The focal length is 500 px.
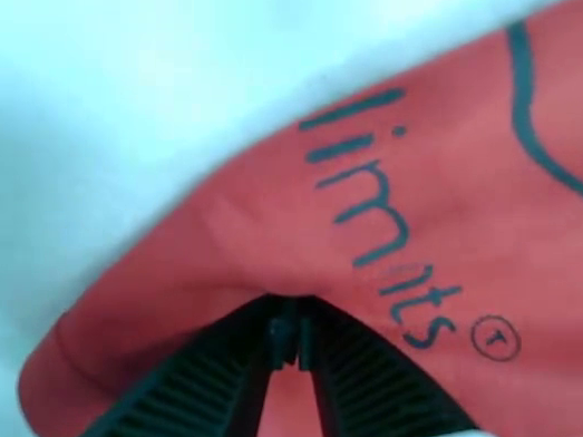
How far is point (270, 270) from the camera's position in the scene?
124 mm

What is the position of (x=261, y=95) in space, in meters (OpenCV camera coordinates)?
(-0.007, -0.028, 0.115)

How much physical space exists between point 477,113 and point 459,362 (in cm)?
7.5

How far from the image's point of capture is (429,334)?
142 mm

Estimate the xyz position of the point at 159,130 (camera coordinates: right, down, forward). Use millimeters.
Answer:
(-30, -20, 118)

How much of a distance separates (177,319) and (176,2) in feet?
0.250

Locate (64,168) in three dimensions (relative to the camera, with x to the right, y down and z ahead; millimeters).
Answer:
(-53, -12, 122)

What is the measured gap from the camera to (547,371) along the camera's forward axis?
0.482ft

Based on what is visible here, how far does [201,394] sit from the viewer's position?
0.094m

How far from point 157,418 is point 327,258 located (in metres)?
0.054

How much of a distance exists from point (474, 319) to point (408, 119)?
0.205 ft

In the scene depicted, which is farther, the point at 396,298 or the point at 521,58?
the point at 396,298

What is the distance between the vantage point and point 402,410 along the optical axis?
8.8 cm

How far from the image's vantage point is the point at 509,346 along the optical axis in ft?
0.471

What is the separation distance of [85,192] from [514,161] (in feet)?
0.335

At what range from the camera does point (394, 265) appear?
0.420 feet

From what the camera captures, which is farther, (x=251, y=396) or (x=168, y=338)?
(x=168, y=338)

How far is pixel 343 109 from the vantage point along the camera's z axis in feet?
0.384

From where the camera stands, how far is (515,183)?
4.62 inches

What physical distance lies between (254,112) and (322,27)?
0.024 m
